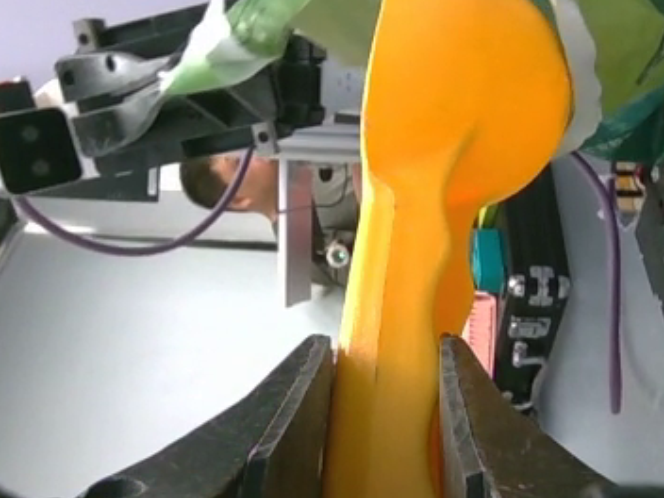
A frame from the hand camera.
Prompt: How far from the camera would you say the spot at (434, 89) is?
Response: ~17.2 centimeters

Prompt: 19 centimeters — is the spot at (302, 378) closer than that to the camera? True or false?
Response: true

Prompt: What distance separates the spot at (553, 180) from the camera?
Response: ~80.6 centimeters

Prompt: distance from camera to the spot at (134, 400)?
Response: ~295.1 centimeters

Prompt: Order the spot at (195, 355) and the spot at (651, 108) by distance to the camera: which is closest?
Response: the spot at (651, 108)

Prompt: From the spot at (553, 180), how far is the spot at (302, 378)?
Response: ~74.1 centimeters

